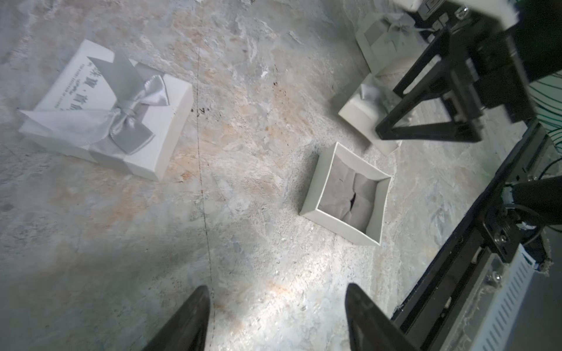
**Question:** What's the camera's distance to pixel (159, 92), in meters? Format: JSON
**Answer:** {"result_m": 0.138}

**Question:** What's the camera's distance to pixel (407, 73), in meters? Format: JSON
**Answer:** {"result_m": 0.232}

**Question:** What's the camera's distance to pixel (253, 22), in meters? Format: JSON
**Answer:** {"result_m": 0.240}

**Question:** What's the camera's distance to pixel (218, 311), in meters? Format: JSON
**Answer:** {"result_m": 0.155}

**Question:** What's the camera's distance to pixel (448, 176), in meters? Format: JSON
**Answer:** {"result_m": 0.293}

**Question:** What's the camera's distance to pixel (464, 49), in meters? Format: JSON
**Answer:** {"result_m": 0.142}

